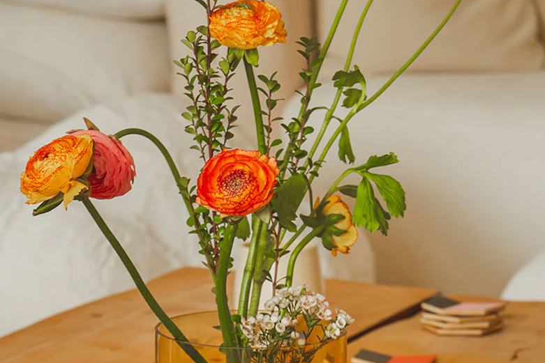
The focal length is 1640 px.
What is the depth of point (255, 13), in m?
1.11
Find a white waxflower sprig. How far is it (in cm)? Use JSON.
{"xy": [293, 320], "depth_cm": 116.2}
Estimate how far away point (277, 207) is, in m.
1.14
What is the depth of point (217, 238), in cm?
114.8
